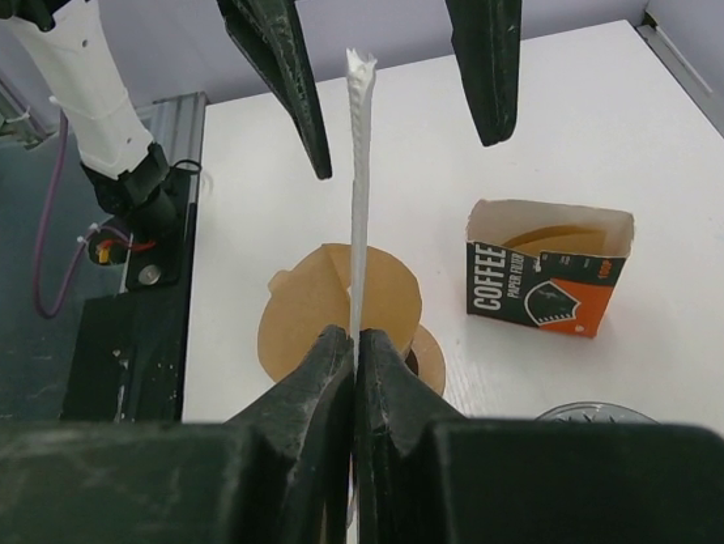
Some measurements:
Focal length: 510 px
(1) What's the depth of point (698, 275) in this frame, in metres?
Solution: Around 0.55 metres.
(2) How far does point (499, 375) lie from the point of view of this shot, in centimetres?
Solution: The depth is 52 centimetres.
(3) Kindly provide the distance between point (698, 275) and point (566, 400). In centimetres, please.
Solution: Roughly 21 centimetres.
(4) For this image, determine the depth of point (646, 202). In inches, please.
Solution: About 24 inches.
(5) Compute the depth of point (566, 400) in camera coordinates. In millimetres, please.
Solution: Maybe 490 millimetres.
